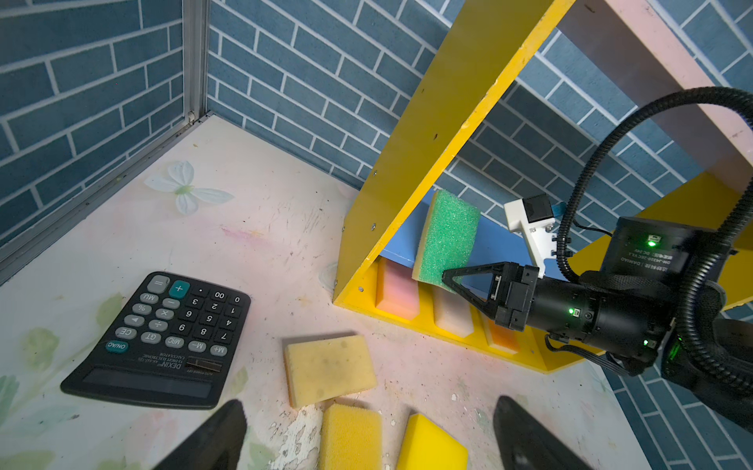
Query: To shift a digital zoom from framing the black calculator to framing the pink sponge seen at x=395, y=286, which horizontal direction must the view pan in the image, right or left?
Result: Right.
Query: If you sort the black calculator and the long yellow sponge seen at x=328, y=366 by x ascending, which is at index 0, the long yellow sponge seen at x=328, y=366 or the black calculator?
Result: The black calculator.
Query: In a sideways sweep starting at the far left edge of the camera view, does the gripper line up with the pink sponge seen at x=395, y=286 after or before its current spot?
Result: After.
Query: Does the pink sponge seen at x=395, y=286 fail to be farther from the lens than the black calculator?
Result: No.
